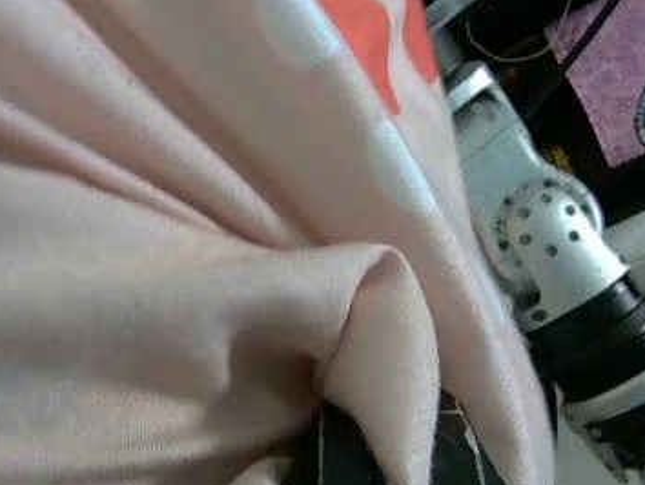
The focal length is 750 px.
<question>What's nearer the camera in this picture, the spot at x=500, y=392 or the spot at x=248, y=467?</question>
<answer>Should be the spot at x=248, y=467.</answer>
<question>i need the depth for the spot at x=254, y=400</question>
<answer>The spot at x=254, y=400 sits about 0.083 m away.</answer>
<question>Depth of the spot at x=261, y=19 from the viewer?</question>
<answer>Somewhere near 0.090 m.</answer>
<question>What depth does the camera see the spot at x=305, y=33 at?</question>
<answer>It's about 0.090 m away.</answer>
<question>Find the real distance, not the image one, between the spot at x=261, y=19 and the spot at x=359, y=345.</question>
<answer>It's about 0.040 m.</answer>
